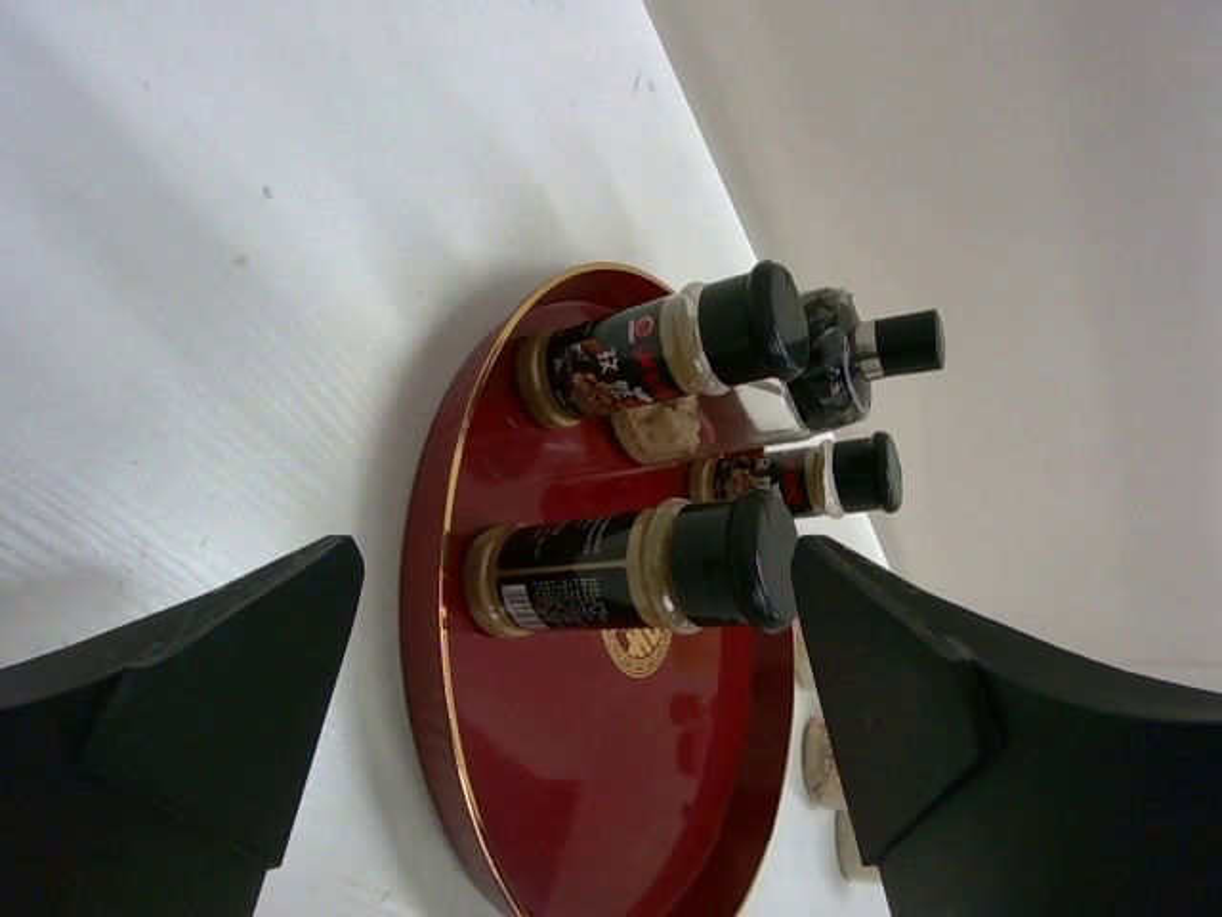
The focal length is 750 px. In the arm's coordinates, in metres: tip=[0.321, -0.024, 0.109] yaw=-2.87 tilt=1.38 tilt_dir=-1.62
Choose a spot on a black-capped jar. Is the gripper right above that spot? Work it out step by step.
Black-capped jar: at (833, 478)
Spot straight below the gripper: (276, 592)
Gap right in the picture ≈ 0.235 m
Gap up in the picture ≈ 0.080 m
Picture right, in the arm's axes = (cos(yaw), sin(yaw)) = (cos(-2.87), sin(-2.87)) = (-0.963, -0.268)
Picture up, in the arm's axes = (-sin(yaw), cos(yaw)) = (0.268, -0.963)
Move = gap right * picture right + gap up * picture up = 0.235 * (-0.963, -0.268) + 0.080 * (0.268, -0.963) = (-0.205, -0.140) m
New position = tip + move = (0.321, -0.024) + (-0.205, -0.140) = (0.116, -0.164) m
Distance to move = sqrt((-0.205)^2 + (-0.140)^2) = 0.248 m
Lined up (within 0.02 m)? 0.248 >= 0.02, so no
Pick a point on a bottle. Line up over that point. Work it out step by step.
Bottle: at (680, 568)
Spot straight below the gripper: (276, 592)
Gap right in the picture ≈ 0.066 m
Gap up in the picture ≈ 0.009 m
Picture right, in the arm's axes = (cos(yaw), sin(yaw)) = (cos(-2.87), sin(-2.87)) = (-0.963, -0.268)
Picture up, in the arm's axes = (-sin(yaw), cos(yaw)) = (0.268, -0.963)
Move = gap right * picture right + gap up * picture up = 0.066 * (-0.963, -0.268) + 0.009 * (0.268, -0.963) = (-0.061, -0.026) m
New position = tip + move = (0.321, -0.024) + (-0.061, -0.026) = (0.260, -0.050) m
Distance to move = sqrt((-0.061)^2 + (-0.026)^2) = 0.066 m
Already lined up (within 0.02 m)? 0.066 >= 0.02, so no
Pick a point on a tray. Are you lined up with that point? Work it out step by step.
Tray: at (604, 768)
Spot straight below the gripper: (276, 592)
Gap right in the picture ≈ 0.160 m
Gap up in the picture ≈ -0.052 m
Picture right, in the arm's axes = (cos(yaw), sin(yaw)) = (cos(-2.87), sin(-2.87)) = (-0.963, -0.268)
Picture up, in the arm's axes = (-sin(yaw), cos(yaw)) = (0.268, -0.963)
Move = gap right * picture right + gap up * picture up = 0.160 * (-0.963, -0.268) + (-0.052) * (0.268, -0.963) = (-0.168, 0.007) m
New position = tip + move = (0.321, -0.024) + (-0.168, 0.007) = (0.153, -0.017) m
Distance to move = sqrt((-0.168)^2 + 0.007^2) = 0.168 m
Lined up (within 0.02 m)? 0.168 >= 0.02, so no
